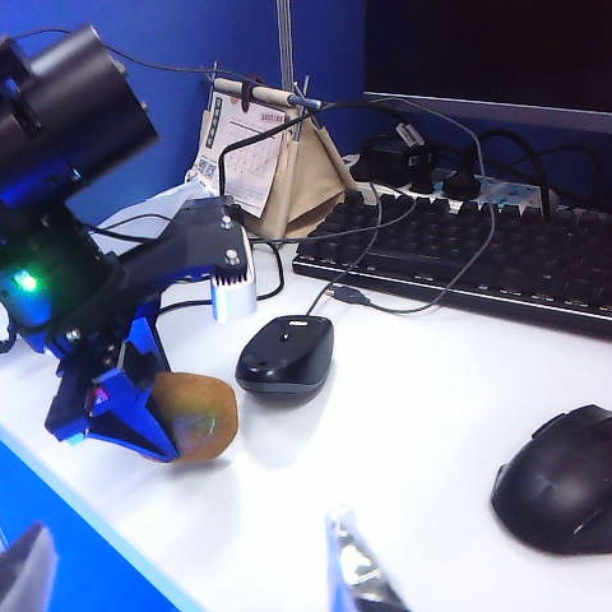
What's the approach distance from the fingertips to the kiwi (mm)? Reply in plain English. About 190 mm.
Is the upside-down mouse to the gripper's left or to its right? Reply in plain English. Right, judging by the image.
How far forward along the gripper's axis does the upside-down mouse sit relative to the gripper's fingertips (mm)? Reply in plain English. Still 263 mm.
